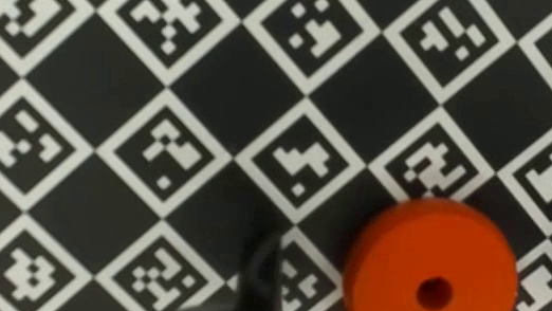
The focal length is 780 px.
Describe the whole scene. A flat surface covered in a black-and-white checkered pattern, with square coded markers inside the white-bordered squares, fills the view. A rounded orange object with a dark hole sits at the lower right. A blurry dark shape rises from the bottom edge near the middle.
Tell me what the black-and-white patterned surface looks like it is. It looks like a checkered calibration board with square coded markers.
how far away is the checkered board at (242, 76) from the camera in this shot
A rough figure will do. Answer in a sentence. Along the camera's viewing axis, the checkered board at (242, 76) is 0.16 meters out.
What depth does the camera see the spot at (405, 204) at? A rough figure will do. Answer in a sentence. The picture puts the spot at (405, 204) at a depth of 0.16 meters.
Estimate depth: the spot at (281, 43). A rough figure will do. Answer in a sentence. From the lens, the spot at (281, 43) is about 0.16 meters away.
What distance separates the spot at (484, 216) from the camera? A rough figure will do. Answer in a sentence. From the viewpoint of this photo, the spot at (484, 216) is 0.16 meters away.
